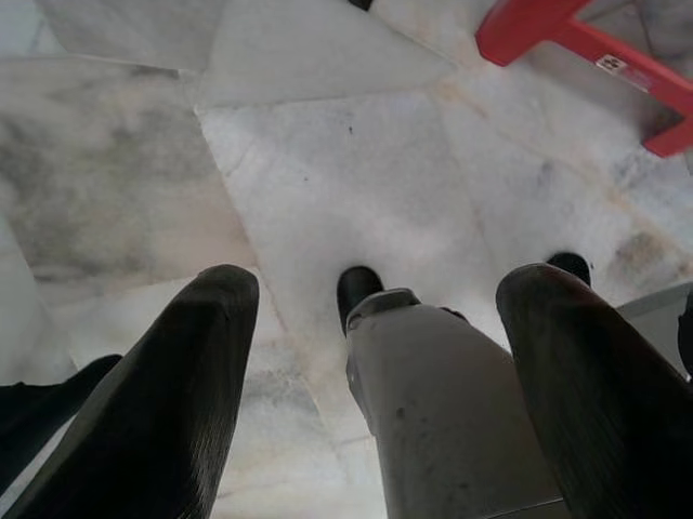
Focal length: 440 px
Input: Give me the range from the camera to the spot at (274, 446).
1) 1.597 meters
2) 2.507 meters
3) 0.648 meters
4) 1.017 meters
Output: 3) 0.648 meters
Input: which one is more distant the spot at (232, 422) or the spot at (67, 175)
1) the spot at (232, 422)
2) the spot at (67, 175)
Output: 2) the spot at (67, 175)
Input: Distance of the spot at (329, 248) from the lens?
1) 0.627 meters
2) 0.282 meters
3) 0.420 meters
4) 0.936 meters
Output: 1) 0.627 meters
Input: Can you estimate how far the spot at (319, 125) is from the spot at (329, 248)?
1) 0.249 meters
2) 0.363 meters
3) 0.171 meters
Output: 3) 0.171 meters
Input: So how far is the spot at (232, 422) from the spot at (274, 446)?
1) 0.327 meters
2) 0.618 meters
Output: 2) 0.618 meters
